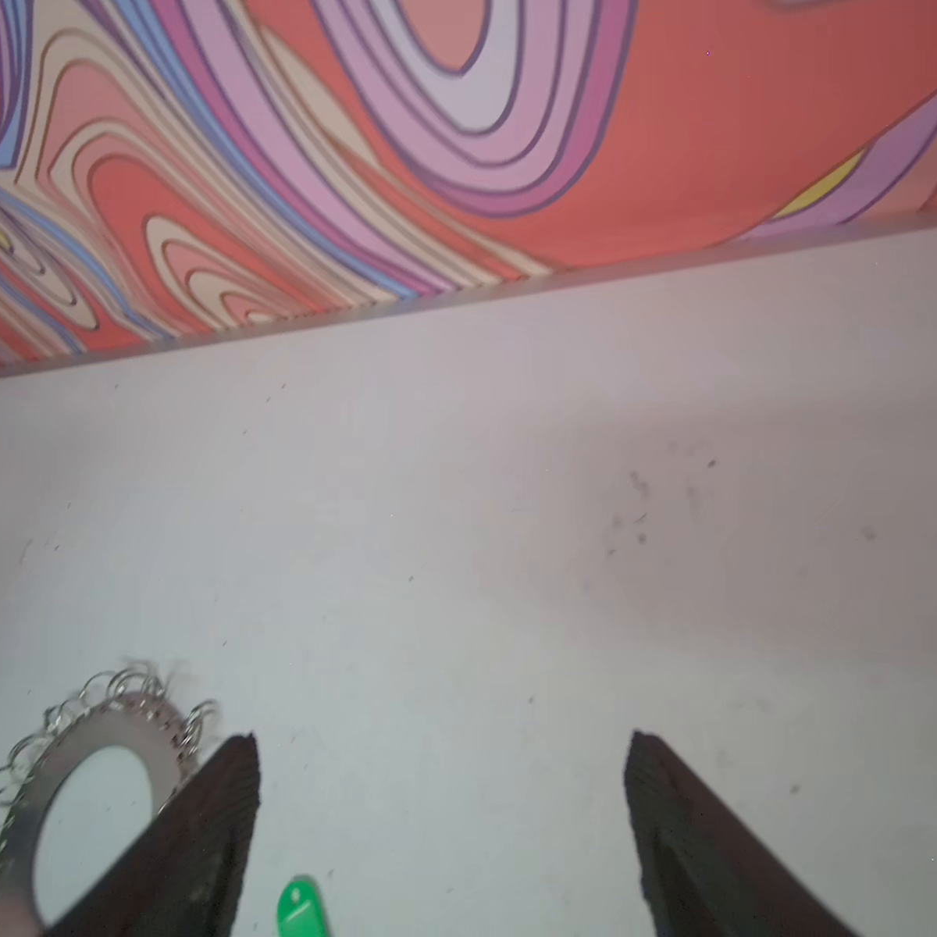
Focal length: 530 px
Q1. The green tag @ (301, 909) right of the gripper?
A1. No

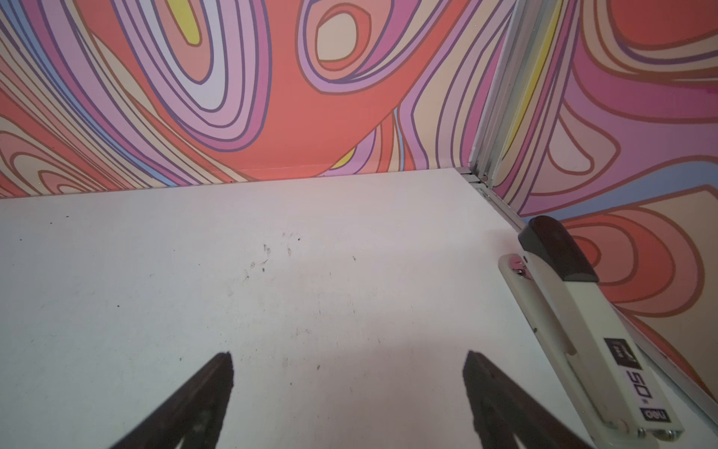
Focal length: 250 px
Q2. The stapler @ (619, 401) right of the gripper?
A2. Yes

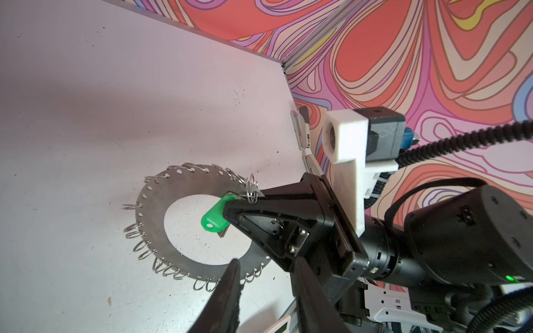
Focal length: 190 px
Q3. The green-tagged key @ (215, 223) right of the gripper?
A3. No

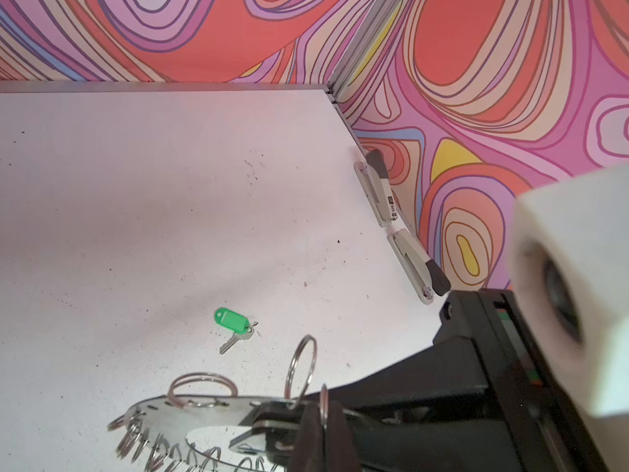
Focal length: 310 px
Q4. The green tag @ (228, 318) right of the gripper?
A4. No

